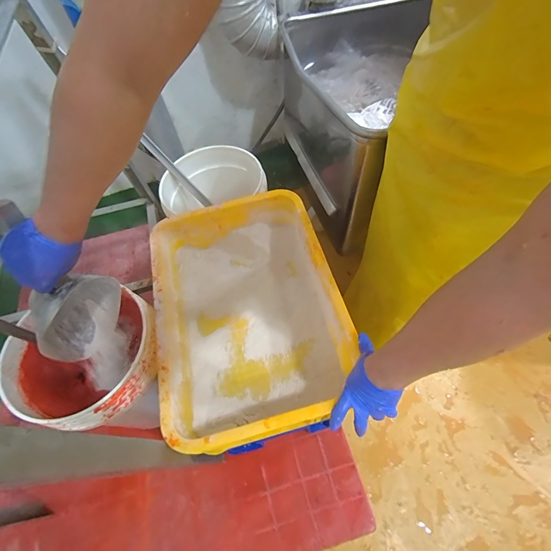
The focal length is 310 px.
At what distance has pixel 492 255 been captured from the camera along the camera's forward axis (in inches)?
10.71

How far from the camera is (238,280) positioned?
2.701 feet

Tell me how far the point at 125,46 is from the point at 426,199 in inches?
19.05

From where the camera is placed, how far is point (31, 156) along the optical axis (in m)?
1.114

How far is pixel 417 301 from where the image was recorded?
63.4 cm

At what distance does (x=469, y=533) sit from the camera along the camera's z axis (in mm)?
855

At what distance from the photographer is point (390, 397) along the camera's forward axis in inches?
17.97

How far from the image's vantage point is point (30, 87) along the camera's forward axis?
40.64 inches

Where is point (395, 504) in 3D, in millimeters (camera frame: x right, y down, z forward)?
(342, 653, 880)

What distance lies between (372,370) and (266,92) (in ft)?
4.088

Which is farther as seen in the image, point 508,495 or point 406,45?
point 406,45

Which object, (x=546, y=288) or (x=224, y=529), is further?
(x=224, y=529)

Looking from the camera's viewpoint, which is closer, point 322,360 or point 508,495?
point 322,360

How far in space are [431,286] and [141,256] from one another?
3.524 ft

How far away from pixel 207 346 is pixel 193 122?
3.071ft

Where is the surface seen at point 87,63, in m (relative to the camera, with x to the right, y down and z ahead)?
(-0.170, -0.192, 0.280)

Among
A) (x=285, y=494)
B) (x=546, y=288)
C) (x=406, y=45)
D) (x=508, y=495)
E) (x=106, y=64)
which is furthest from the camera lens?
(x=406, y=45)

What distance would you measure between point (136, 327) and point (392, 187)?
0.643 meters

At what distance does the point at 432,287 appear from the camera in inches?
23.24

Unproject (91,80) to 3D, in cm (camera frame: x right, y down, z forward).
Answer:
(-17.2, -18.2, 28.7)

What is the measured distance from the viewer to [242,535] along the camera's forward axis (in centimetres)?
75.5

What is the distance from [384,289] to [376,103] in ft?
3.101

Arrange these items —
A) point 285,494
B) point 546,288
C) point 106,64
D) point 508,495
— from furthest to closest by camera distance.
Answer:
point 508,495, point 285,494, point 106,64, point 546,288
